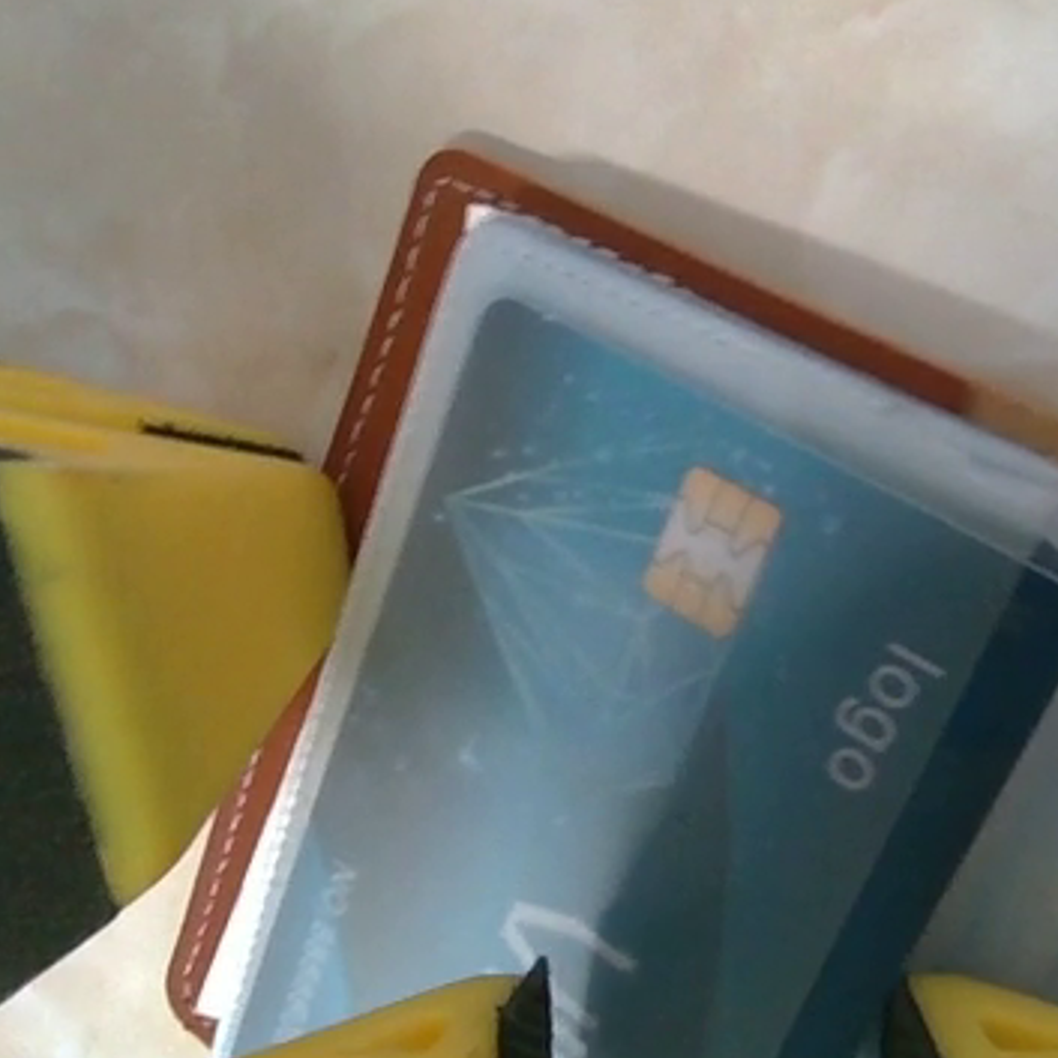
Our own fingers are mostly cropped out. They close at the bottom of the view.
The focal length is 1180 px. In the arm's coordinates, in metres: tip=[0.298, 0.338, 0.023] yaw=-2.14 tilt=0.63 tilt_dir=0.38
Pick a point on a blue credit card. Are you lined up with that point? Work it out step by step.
Blue credit card: pixel (651, 669)
Where the gripper would land if it went straight down: (716, 1033)
Offset right in the image ≈ -0.005 m
Offset up in the image ≈ 0.029 m
Image right, in the arm's axes = (cos(yaw), sin(yaw)) = (cos(-2.14), sin(-2.14)) = (-0.539, -0.842)
Image up, in the arm's axes = (-sin(yaw), cos(yaw)) = (0.842, -0.539)
Move = offset right × image right + offset up × image up = -0.005 × (-0.539, -0.842) + 0.029 × (0.842, -0.539) = (0.027, -0.011) m
New position = tip + move = (0.298, 0.338) + (0.027, -0.011) = (0.325, 0.327) m
Distance to move = √(0.027² + (-0.011)²) = 0.029 m
Lined up (within 0.02 m)? 0.029 ≥ 0.02, so no
